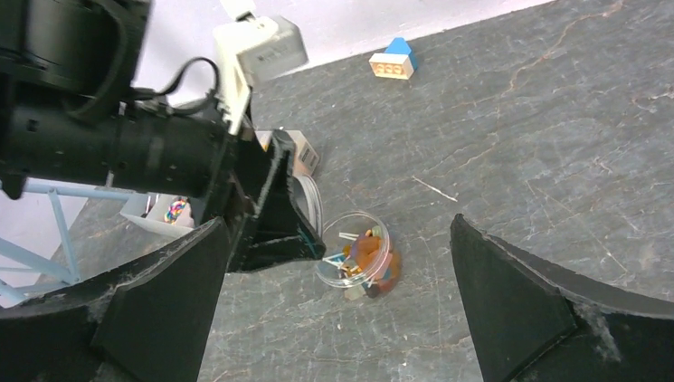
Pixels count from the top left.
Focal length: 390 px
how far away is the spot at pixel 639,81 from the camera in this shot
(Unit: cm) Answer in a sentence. The estimated depth of the spot at pixel 639,81 from the camera is 41.8 cm.
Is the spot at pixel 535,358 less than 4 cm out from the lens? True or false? false
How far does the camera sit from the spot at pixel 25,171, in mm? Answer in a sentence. The spot at pixel 25,171 lies at roughly 211 mm from the camera.
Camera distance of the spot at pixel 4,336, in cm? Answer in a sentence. In camera coordinates, the spot at pixel 4,336 has a depth of 5.2 cm.
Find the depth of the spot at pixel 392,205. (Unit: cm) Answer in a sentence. The spot at pixel 392,205 has a depth from the camera of 46.9 cm.
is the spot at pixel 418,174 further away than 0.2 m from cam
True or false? true
